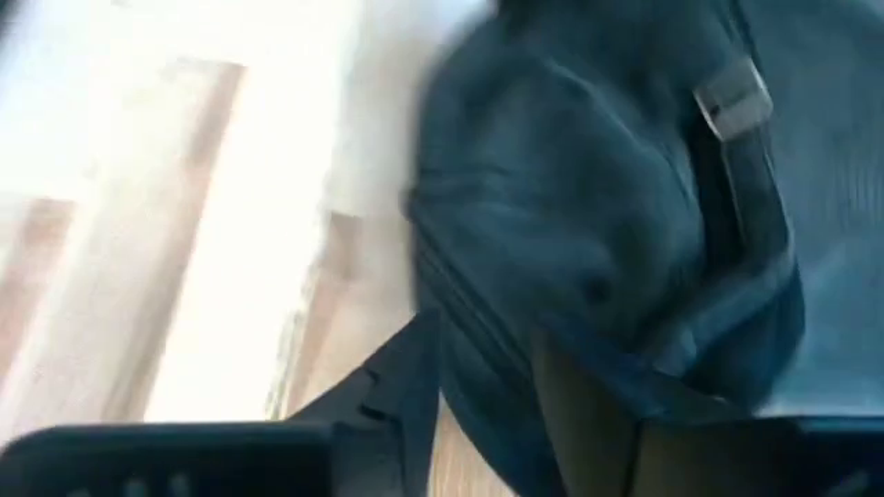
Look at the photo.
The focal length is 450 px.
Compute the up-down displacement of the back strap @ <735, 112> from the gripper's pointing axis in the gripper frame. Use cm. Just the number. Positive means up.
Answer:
4.5
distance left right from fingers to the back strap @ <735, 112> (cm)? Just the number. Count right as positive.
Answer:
9.7
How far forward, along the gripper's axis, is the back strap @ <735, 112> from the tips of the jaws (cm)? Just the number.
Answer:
7.9
